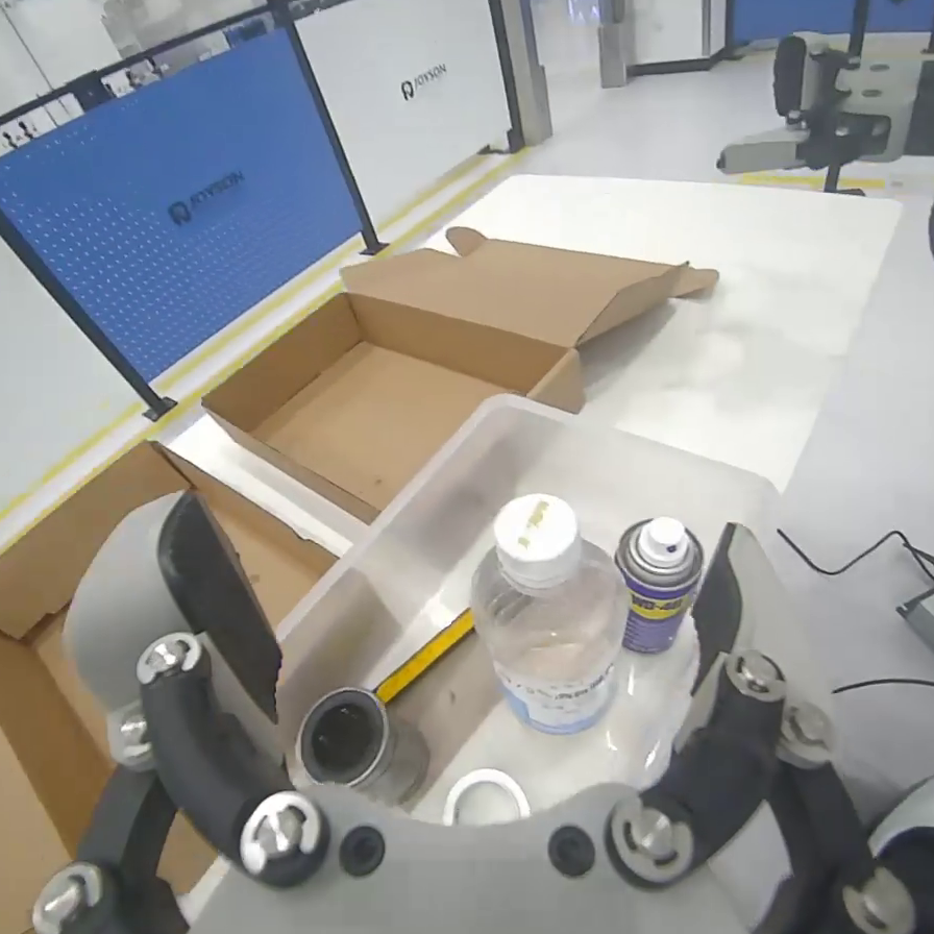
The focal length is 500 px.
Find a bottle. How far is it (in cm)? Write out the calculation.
Pixel: (547, 596)
Endpoints: (484, 643), (622, 581)
Apparent span = √((622 - 484)² + (643 - 581)²) = 151 px
Real span ≈ 6.4 cm
Distance = focal length × real span / apparent span = 500 × 6.4 / 151 = 21.2 cm
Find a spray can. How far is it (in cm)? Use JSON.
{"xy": [659, 558], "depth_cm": 24.2}
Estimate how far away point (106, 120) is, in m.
1.77
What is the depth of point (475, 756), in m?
0.30
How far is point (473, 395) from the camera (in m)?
0.51
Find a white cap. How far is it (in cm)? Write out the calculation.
Pixel: (534, 527)
Endpoints: (529, 495), (546, 587)
Apparent span = √((546 - 529)² + (587 - 495)²) = 94 px
Real span ≈ 3.5 cm
Distance = focal length × real span / apparent span = 500 × 3.5 / 94 = 18.6 cm
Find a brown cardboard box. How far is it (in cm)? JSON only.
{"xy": [372, 383], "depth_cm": 56.5}
